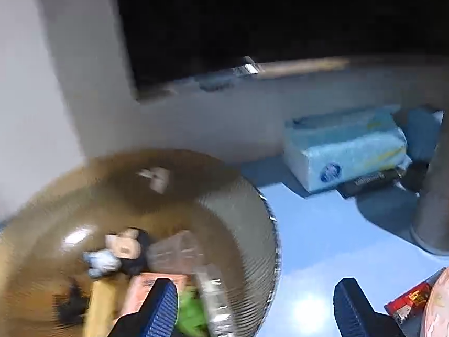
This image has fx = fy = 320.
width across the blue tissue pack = 8.2 centimetres
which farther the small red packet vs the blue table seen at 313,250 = the blue table
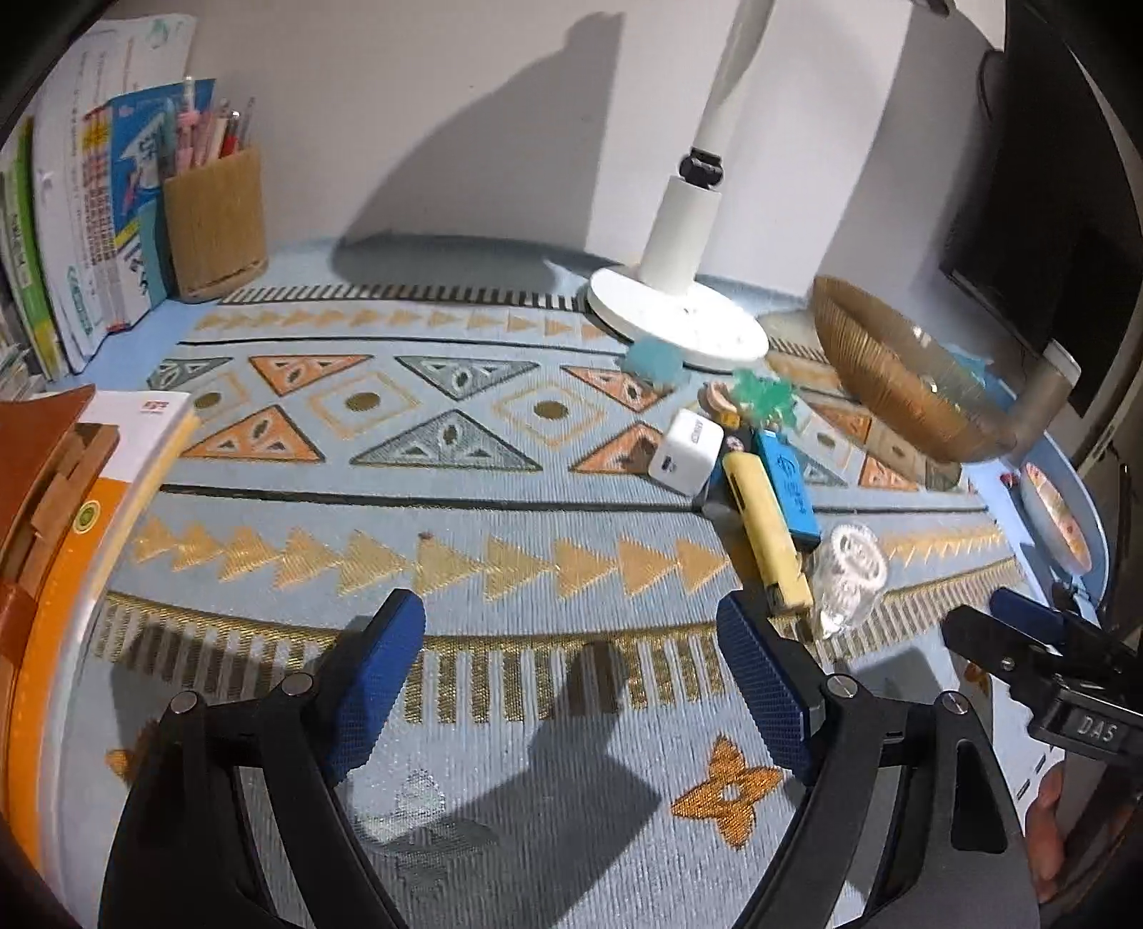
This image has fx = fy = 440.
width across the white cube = 2.7 centimetres
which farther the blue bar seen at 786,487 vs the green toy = the green toy
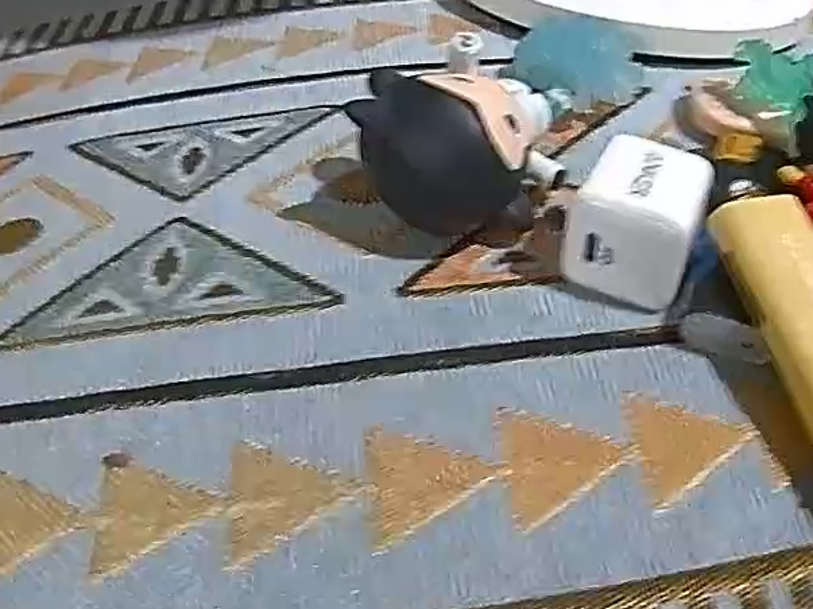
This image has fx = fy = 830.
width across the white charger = 2.8 centimetres
